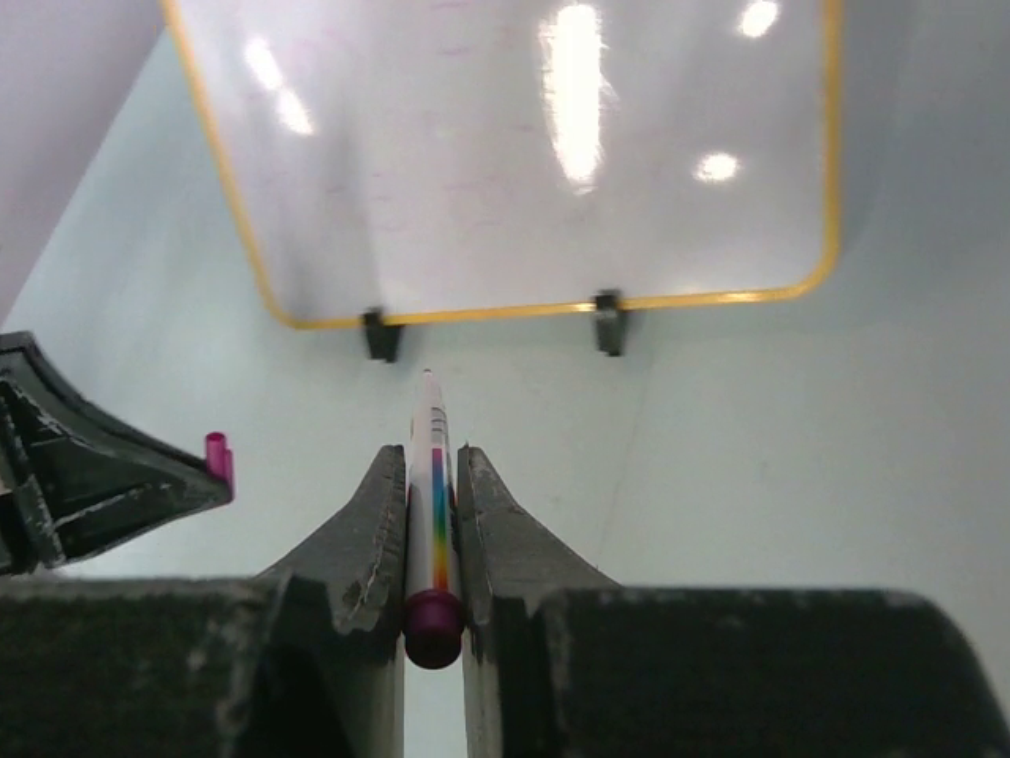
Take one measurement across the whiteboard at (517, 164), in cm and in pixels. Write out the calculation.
True size ≈ 35.1 cm
Opposite edges: (218, 164), (837, 164)
Apparent size = 837 - 218 = 619 px
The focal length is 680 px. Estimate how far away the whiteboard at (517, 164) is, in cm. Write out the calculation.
Depth = focal length · true size / apparent size = 680 · 35.1 / 619 = 38.6 cm
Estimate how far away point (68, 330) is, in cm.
65.4
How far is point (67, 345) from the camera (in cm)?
64.7
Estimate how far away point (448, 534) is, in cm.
10.9
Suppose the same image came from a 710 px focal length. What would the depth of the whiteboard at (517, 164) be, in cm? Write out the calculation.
Depth = focal length · true size / apparent size = 710 · 35.1 / 619 = 40.3 cm
